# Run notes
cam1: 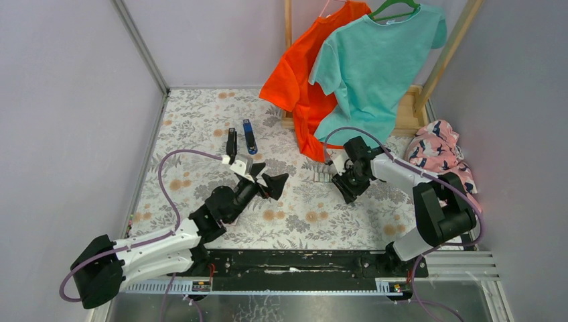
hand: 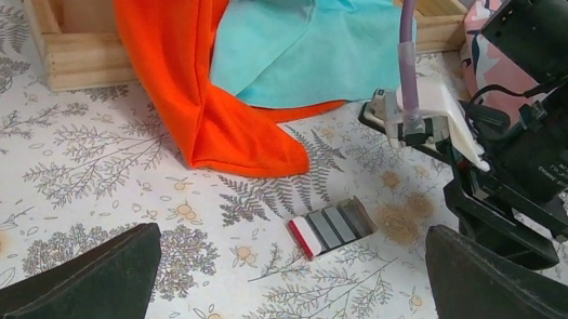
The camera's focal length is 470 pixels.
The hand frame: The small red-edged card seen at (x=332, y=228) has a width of 3.9cm.
